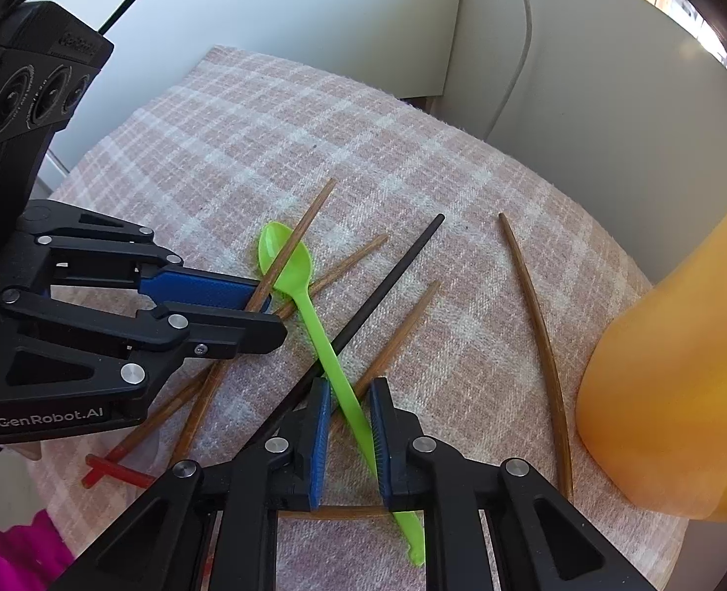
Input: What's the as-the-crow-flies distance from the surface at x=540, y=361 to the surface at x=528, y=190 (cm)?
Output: 11cm
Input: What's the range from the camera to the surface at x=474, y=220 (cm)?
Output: 16cm
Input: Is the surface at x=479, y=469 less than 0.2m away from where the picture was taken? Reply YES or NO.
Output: YES
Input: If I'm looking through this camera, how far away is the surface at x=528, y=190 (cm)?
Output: 17cm
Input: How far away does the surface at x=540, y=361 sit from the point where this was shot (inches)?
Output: 5in
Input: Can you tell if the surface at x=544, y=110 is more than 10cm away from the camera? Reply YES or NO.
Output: YES
